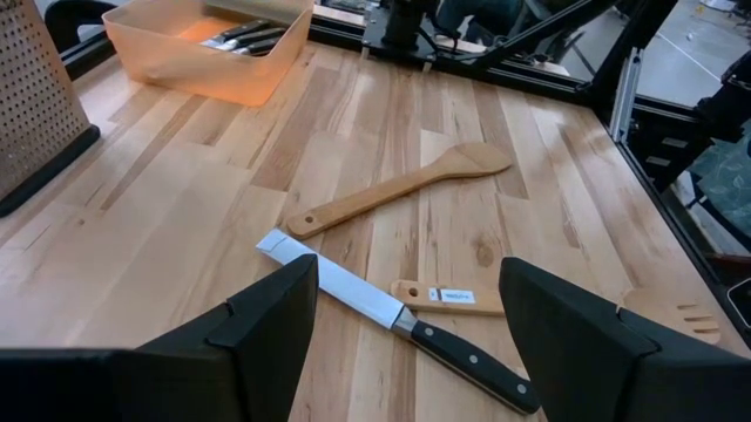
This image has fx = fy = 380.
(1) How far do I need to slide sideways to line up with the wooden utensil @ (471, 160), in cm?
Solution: Maybe 10.4cm to the right.
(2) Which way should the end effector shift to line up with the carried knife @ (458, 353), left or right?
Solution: Right, no doubt.
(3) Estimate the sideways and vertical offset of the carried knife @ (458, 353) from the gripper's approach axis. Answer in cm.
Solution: Move 4.7cm to the right and 13.1cm down.
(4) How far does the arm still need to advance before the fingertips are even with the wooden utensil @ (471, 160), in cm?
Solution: 36.9cm.
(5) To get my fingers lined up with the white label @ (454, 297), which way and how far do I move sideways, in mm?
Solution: That's 53mm to the right.
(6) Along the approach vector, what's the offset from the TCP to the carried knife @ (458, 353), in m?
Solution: Around 0.125m forward.
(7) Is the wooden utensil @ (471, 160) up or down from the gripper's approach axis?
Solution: It's down.
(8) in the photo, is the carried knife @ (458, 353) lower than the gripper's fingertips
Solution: Yes.
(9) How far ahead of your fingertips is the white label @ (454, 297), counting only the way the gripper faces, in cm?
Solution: 17.8cm in the pointing direction.
